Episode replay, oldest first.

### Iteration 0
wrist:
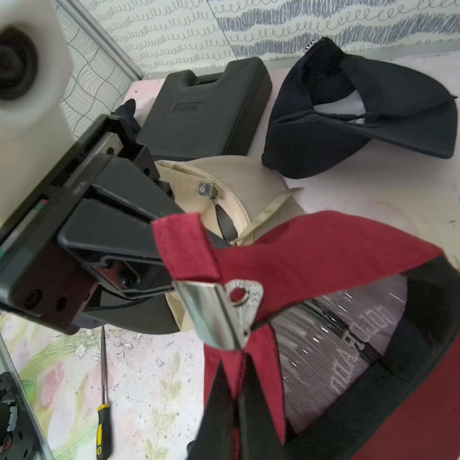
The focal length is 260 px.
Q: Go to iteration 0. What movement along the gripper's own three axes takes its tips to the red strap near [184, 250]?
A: left: 13 mm / up: 49 mm / back: 1 mm

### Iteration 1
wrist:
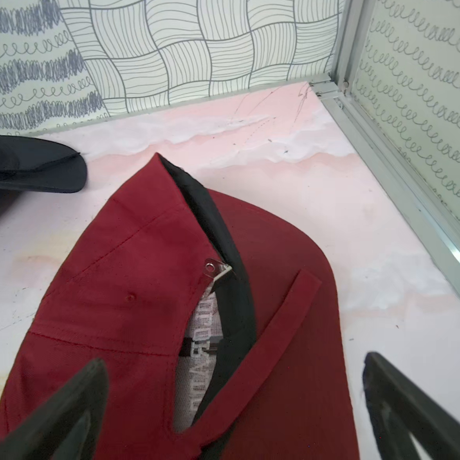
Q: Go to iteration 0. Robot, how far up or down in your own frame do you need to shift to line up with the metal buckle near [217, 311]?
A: up: 33 mm
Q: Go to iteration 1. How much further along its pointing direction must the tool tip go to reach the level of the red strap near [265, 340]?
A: 64 mm
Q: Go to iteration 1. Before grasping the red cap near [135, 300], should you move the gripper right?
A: no
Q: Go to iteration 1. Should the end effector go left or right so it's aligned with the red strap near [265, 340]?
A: right
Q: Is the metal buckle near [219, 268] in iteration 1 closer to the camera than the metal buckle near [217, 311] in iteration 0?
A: no
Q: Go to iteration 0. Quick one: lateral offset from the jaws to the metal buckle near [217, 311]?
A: left: 4 mm
